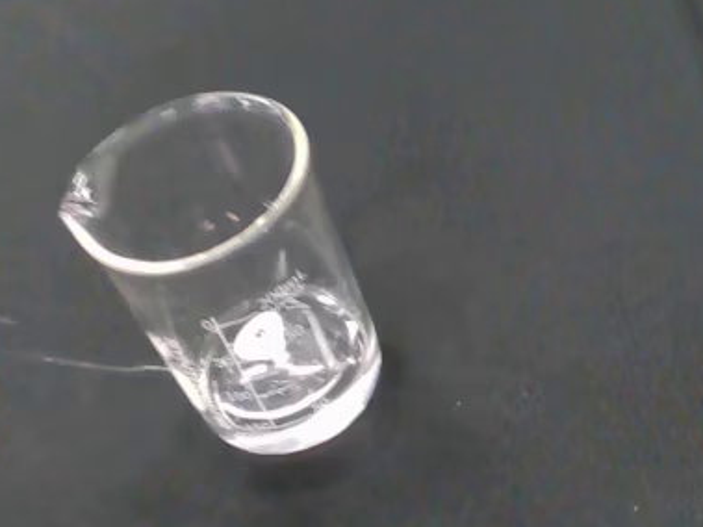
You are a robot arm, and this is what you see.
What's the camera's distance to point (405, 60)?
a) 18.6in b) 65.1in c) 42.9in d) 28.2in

a) 18.6in

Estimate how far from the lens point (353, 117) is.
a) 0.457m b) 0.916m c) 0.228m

a) 0.457m

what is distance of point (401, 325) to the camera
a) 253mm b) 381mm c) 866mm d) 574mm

b) 381mm

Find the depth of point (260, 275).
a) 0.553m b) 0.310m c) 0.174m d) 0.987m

b) 0.310m

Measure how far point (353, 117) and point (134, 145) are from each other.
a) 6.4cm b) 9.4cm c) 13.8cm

c) 13.8cm

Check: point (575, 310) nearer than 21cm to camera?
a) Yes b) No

b) No

